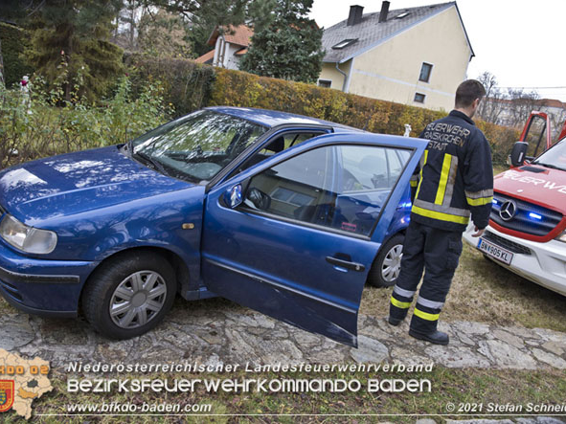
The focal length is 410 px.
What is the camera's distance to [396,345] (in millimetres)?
3351

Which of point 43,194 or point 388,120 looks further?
point 388,120

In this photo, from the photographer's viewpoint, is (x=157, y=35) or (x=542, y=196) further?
(x=157, y=35)

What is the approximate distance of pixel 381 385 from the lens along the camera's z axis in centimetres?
284

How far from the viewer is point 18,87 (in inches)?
230

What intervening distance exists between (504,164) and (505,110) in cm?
1632

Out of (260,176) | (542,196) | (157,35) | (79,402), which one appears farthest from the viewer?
(157,35)

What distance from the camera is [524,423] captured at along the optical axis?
2.71 meters

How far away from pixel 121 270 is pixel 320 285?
1290 mm

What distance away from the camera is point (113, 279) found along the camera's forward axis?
8.52 ft

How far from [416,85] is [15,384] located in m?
29.5

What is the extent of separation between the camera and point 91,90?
13.7m

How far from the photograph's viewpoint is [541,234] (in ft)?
14.0

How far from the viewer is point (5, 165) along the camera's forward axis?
5301mm

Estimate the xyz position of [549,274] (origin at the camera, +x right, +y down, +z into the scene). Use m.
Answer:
(2.70, 0.63, 4.15)

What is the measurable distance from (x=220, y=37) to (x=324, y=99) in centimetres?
2136

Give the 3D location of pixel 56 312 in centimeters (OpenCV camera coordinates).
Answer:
(-141, 63, 255)

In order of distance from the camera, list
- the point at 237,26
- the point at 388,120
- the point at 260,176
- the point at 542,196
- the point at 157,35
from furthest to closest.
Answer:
1. the point at 157,35
2. the point at 388,120
3. the point at 237,26
4. the point at 542,196
5. the point at 260,176

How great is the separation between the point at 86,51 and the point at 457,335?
14256mm

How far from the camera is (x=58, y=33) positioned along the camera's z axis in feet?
43.3

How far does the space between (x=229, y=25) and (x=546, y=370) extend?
10.3 metres

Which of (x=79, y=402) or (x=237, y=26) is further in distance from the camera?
(x=237, y=26)

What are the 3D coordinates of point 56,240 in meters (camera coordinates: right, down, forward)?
(-1.35, 0.17, 2.43)
